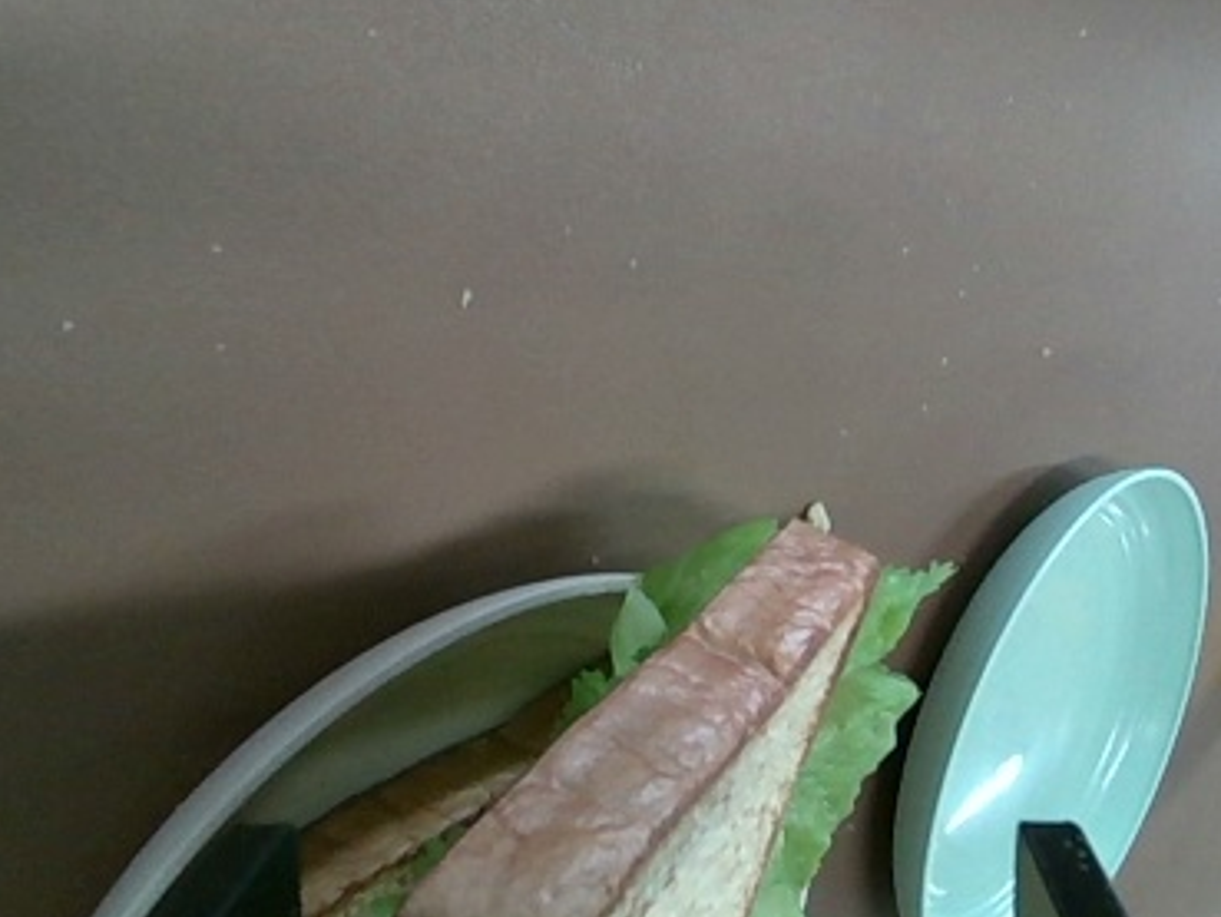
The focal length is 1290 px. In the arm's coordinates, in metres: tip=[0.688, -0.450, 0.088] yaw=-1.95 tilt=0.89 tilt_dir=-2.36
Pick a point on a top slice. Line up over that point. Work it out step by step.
Top slice: at (636, 859)
Spot straight below the gripper: (641, 842)
Offset right in the image ~ -0.003 m
Offset up in the image ~ 0.001 m
Image right, in the arm's axes = (cos(yaw), sin(yaw)) = (cos(-1.95), sin(-1.95)) = (-0.370, -0.929)
Image up, in the arm's axes = (-sin(yaw), cos(yaw)) = (0.929, -0.370)
Move = offset right * image right + offset up * image up = -0.003 * (-0.370, -0.929) + 0.001 * (0.929, -0.370) = (0.002, 0.002) m
New position = tip + move = (0.688, -0.450) + (0.002, 0.002) = (0.690, -0.448) m
Distance to move = sqrt(0.002**2 + 0.002**2) = 0.003 m
Lined up already (within 0.02 m)? 0.003 < 0.02, so yes
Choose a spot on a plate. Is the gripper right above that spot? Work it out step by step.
Plate: at (306, 736)
Spot straight below the gripper: (641, 842)
Offset right in the image ~ -0.006 m
Offset up in the image ~ -0.018 m (measured in the arm's xy plane; from this camera angle, the point appears above the landing spot)
Image right, in the arm's axes = (cos(yaw), sin(yaw)) = (cos(-1.95), sin(-1.95)) = (-0.370, -0.929)
Image up, in the arm's axes = (-sin(yaw), cos(yaw)) = (0.929, -0.370)
Move = offset right * image right + offset up * image up = -0.006 * (-0.370, -0.929) + (-0.018) * (0.929, -0.370) = (-0.015, 0.012) m
New position = tip + move = (0.688, -0.450) + (-0.015, 0.012) = (0.673, -0.438) m
Distance to move = sqrt((-0.015)**2 + 0.012**2) = 0.019 m
Lined up (within 0.02 m)? 0.019 < 0.02, so yes
